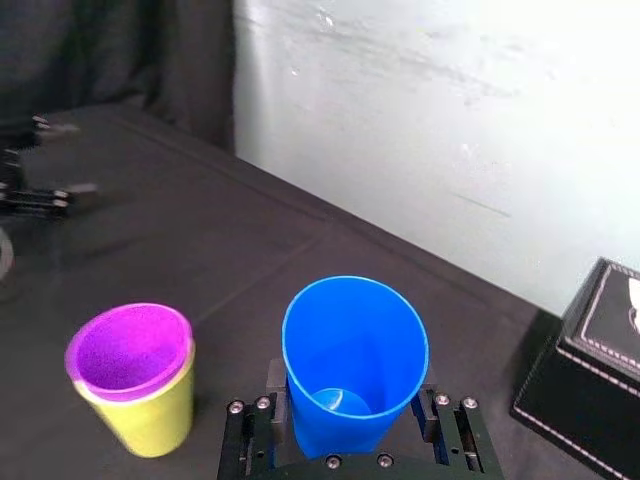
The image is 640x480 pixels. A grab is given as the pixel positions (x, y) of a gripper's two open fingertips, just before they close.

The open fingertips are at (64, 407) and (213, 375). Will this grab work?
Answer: Yes

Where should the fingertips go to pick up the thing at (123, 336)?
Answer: [[61, 405], [209, 347]]

